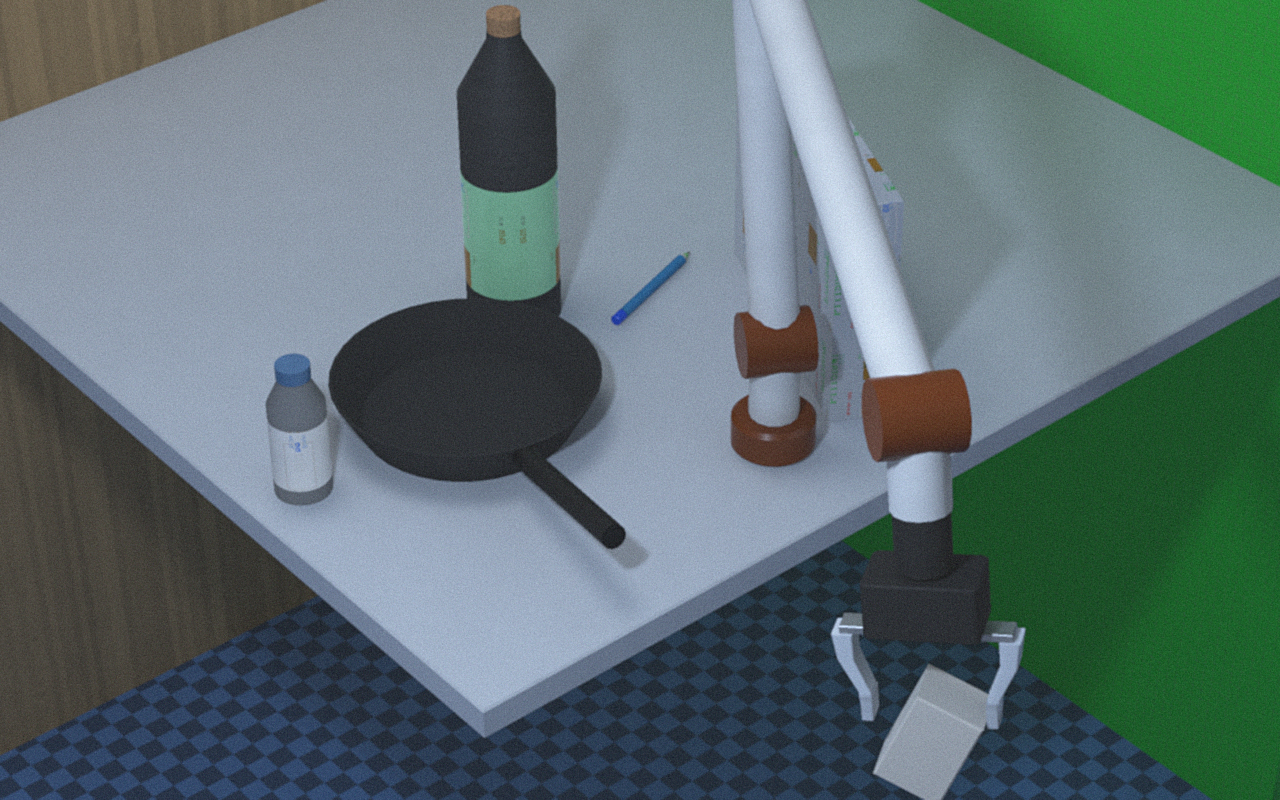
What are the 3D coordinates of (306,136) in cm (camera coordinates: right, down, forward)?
(-34.1, -27.0, 290.3)

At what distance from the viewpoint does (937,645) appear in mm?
3492

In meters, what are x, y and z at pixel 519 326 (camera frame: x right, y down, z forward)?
(-0.109, -0.067, 2.573)

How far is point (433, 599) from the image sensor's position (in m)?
2.307

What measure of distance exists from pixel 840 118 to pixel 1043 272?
2.092 ft

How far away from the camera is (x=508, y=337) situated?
2.577 metres

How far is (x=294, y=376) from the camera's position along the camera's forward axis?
234.2 cm

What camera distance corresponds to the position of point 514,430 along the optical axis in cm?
248.6

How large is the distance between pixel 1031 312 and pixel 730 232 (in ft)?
1.016

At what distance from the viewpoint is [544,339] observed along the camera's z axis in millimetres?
2562

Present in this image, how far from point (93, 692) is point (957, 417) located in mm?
1771

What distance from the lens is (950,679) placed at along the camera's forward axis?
79.21 inches

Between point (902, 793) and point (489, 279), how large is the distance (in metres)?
1.004

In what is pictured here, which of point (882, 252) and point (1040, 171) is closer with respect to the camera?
point (882, 252)

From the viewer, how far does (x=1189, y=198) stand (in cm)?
279.7

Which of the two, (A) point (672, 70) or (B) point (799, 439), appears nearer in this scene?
(B) point (799, 439)

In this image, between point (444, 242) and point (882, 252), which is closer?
point (882, 252)
